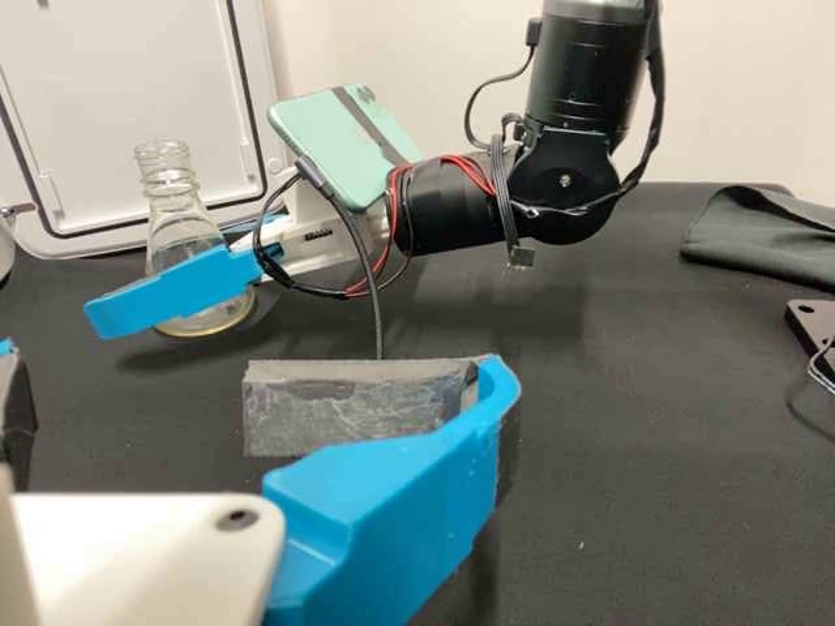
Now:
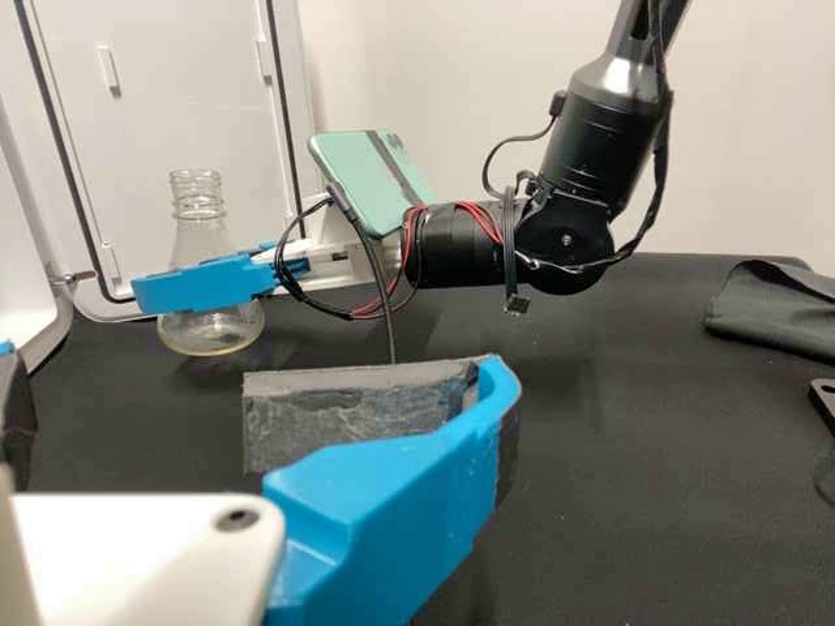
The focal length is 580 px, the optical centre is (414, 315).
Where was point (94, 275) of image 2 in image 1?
[34, 208]
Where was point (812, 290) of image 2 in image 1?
[793, 214]
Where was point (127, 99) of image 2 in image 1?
[56, 15]
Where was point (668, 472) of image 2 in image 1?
[637, 394]
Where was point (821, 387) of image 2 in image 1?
[798, 308]
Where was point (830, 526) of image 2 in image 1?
[804, 443]
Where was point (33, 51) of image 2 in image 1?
out of view
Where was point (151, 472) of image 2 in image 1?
[93, 408]
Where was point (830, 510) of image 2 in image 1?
[804, 427]
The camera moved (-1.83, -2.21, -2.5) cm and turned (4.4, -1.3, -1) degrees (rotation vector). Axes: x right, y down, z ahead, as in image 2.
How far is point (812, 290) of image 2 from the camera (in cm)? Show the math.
Match in image 1: (793, 214)
Lens distortion: too large to triangulate
Estimated depth ≈ 58.7 cm
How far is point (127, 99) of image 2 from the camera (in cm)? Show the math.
Match in image 1: (56, 15)
Lens distortion: small
Corrected for the turn = (56, 15) rotated by (-4.4, 1.3, 1) degrees = (91, 67)
Parallax in x = 91 - 127 = -36 px
Pixels from centre = 91 - 414 = -323 px
Depth = (focal length × move right - pixels from centre × move ahead) / parallax = (580 × (-1.83) - (-323) × (-2.5)) / (-36) = (-1061.4 - 807.5) / (-36) = -1868.9 / (-36) = 51.9 cm
